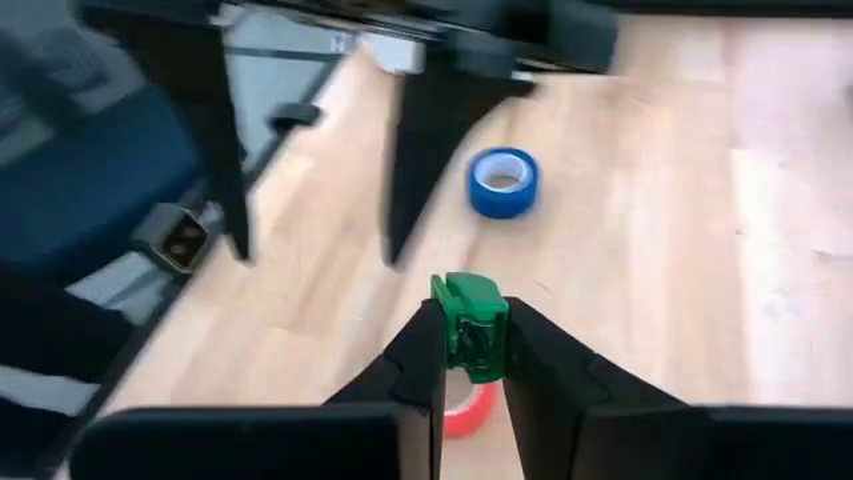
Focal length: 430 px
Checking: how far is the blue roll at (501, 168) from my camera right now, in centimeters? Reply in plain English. The depth of the blue roll at (501, 168) is 36.8 cm.
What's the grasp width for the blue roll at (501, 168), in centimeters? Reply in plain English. The true width of the blue roll at (501, 168) is 5.6 cm.
